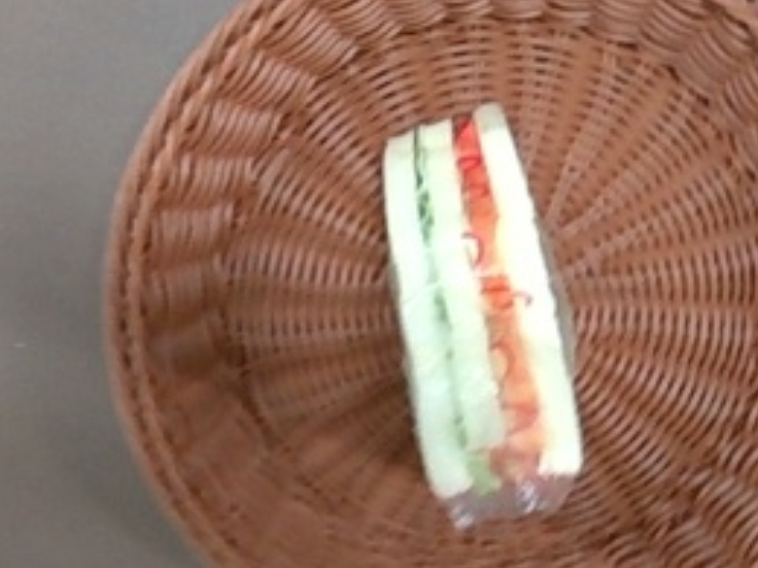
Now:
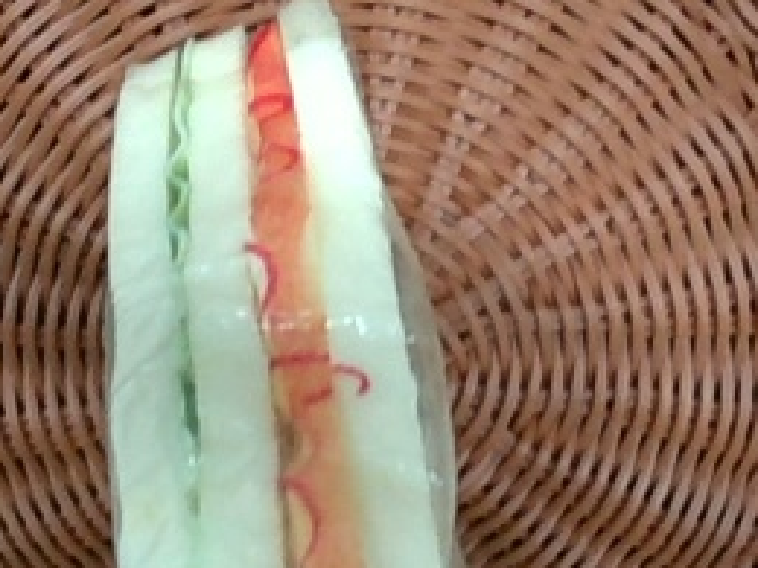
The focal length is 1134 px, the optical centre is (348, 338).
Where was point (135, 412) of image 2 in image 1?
[416, 313]
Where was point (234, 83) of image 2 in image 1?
[449, 149]
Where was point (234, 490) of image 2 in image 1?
[469, 347]
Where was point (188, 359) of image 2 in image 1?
[439, 288]
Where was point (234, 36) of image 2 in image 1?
[446, 124]
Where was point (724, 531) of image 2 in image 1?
[714, 410]
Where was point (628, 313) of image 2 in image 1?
[659, 279]
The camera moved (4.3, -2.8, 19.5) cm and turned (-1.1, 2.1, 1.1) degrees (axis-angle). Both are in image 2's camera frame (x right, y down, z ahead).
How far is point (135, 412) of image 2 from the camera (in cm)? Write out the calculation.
Same point in image 1: (416, 313)
Lens distortion: small
Without the rotation = (416, 313) rotated by (1.1, -2.1, -1.1) degrees = (374, 290)
Disparity in x = 374 - 135 = 239 px
Pixels from centre = 374 - 348 = 26 px
Depth = (focal length * move right - pixels from centre * move ahead) / disparity = (1134 * 4.3 - 26 * 19.5) / 239 = (4876.2 - 507) / 239 = 4369.2 / 239 = 18.3 cm
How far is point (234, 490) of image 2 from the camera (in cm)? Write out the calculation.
Same point in image 1: (469, 347)
Lens distortion: small
Without the rotation = (469, 347) rotated by (1.1, -2.1, -1.1) degrees = (427, 323)
Disparity in x = 427 - 234 = 193 px
Pixels from centre = 427 - 348 = 79 px
Depth = (focal length * move right - pixels from centre * move ahead) / disparity = (1134 * 4.3 - 79 * 19.5) / 193 = (4876.2 - 1540.5) / 193 = 3335.7 / 193 = 17.3 cm
